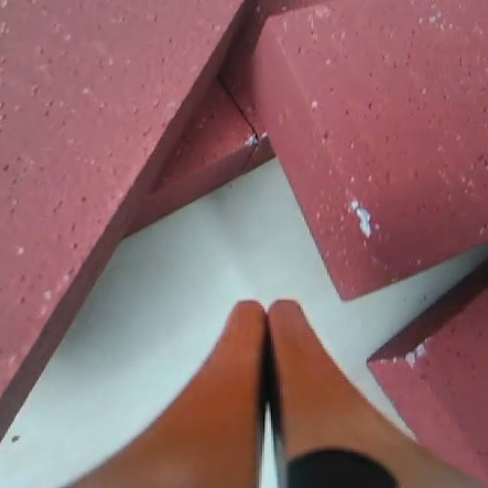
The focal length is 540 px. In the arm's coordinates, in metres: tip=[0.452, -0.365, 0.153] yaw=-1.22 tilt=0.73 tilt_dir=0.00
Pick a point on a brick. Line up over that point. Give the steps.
Brick: pixel (436, 112)
Spot straight below the gripper: (165, 364)
Error right in the picture ~ 0.087 m
Error up in the picture ~ 0.094 m
Picture right, in the arm's axes = (cos(yaw), sin(yaw)) = (cos(-1.22), sin(-1.22)) = (0.344, -0.939)
Picture up, in the arm's axes = (-sin(yaw), cos(yaw)) = (0.939, 0.344)
Move = error right * picture right + error up * picture up = 0.087 * (0.344, -0.939) + 0.094 * (0.939, 0.344) = (0.118, -0.049) m
Target = tip + move = (0.452, -0.365) + (0.118, -0.049) = (0.570, -0.414) m
Distance to move = sqrt(0.118**2 + (-0.049)**2) = 0.128 m
Lined up to begin with (within 0.02 m)? 0.128 >= 0.02, so no
